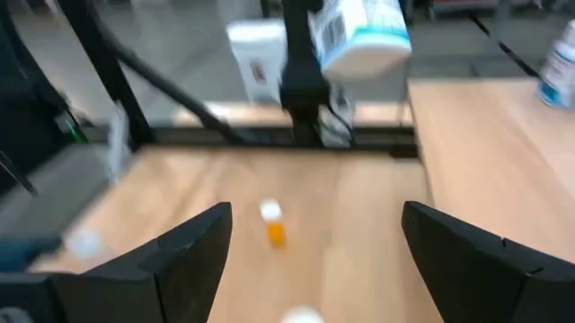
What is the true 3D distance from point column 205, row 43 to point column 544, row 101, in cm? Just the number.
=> 405.4
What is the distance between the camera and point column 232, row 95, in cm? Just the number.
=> 260.0
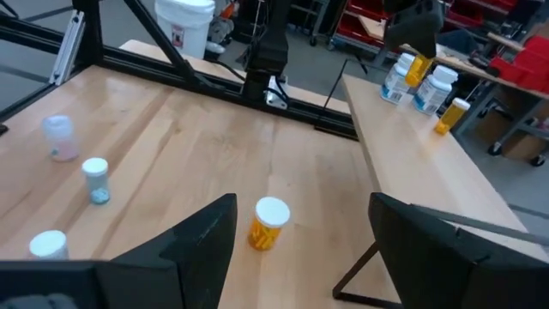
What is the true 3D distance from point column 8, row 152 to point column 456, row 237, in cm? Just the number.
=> 52.0
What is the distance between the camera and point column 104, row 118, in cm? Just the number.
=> 48.5
